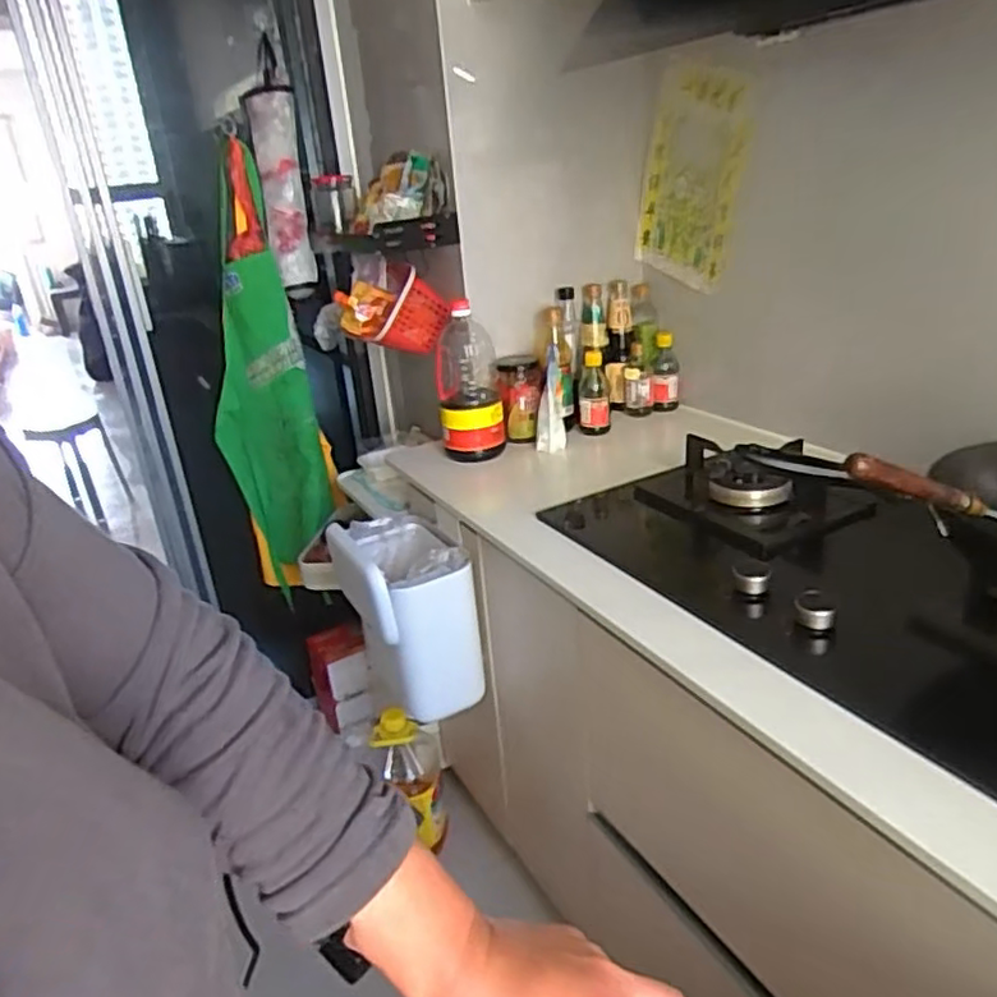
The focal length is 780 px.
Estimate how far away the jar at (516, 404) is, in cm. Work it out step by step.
Edges: (517, 355), (523, 443)
Physical size ~ 16.9 cm
Size in pixels = sqrt((523 - 517)**2 + (443 - 355)**2) = 88 px
Depth = focal length * physical size / size in pixels = 780 * 16.9 / 88 = 149.8 cm
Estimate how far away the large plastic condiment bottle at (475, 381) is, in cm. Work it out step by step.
Edges: (458, 299), (477, 461)
Physical size ~ 29.6 cm
Size in pixels = sqrt((477 - 458)**2 + (461 - 299)**2) = 163 px
Depth = focal length * physical size / size in pixels = 780 * 29.6 / 163 = 141.6 cm
